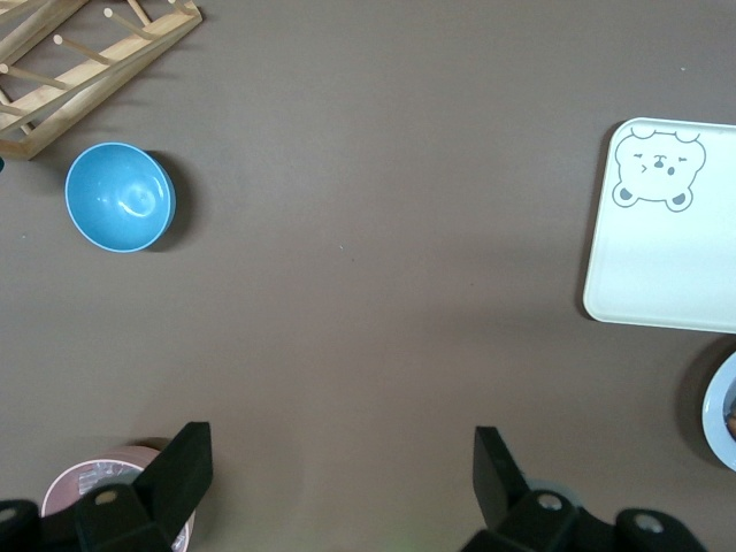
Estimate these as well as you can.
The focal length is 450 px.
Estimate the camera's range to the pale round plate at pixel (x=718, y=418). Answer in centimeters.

approximately 59.8 centimeters

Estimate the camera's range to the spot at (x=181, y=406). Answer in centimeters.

approximately 65.6 centimeters

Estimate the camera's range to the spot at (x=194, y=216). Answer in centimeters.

approximately 60.7 centimeters

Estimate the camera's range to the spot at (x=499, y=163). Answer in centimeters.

approximately 58.1 centimeters

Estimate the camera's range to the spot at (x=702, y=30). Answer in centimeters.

approximately 54.5 centimeters

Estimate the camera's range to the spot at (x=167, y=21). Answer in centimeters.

approximately 53.9 centimeters

